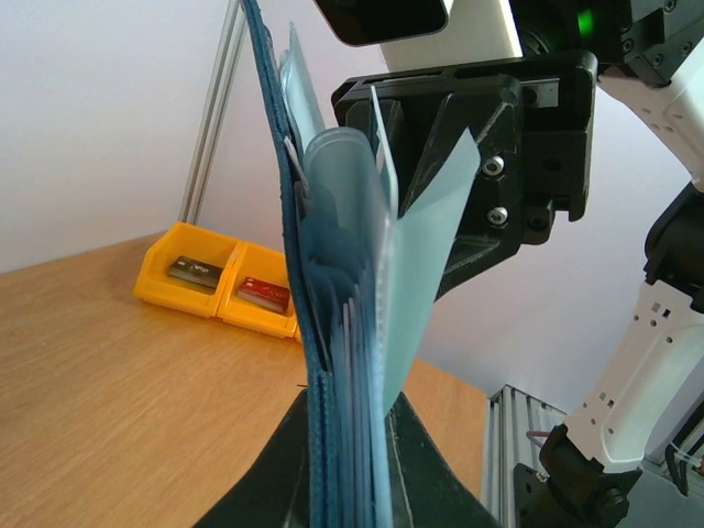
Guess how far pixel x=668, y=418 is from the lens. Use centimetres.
72.3
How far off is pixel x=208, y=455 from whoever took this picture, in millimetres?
452
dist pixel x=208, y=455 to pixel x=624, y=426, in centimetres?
41.9
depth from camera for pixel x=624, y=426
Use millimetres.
411
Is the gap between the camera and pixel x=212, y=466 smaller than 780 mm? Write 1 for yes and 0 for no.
1
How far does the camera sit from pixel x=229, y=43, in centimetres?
78.5
